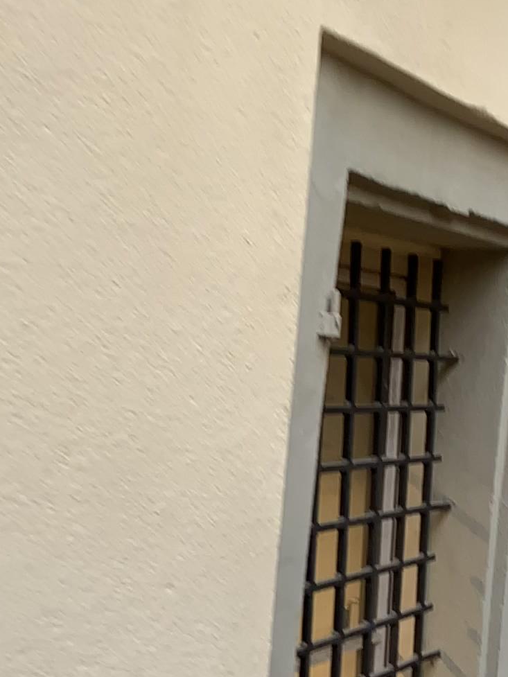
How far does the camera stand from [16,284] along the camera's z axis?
106cm

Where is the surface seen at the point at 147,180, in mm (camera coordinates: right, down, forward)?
(-115, -170, 1207)

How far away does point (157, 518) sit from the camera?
1.27 meters

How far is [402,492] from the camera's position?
2292mm

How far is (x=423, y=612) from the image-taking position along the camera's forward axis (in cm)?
237

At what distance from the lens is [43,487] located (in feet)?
3.63

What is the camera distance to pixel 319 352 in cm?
171

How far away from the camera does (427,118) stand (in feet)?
6.14

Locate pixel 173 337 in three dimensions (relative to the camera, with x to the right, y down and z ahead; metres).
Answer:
(-0.09, 0.00, 1.27)

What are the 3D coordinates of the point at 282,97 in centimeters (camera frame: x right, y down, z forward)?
(4, -31, 143)

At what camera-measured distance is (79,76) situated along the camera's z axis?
1107 mm

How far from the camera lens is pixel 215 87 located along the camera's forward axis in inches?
51.1
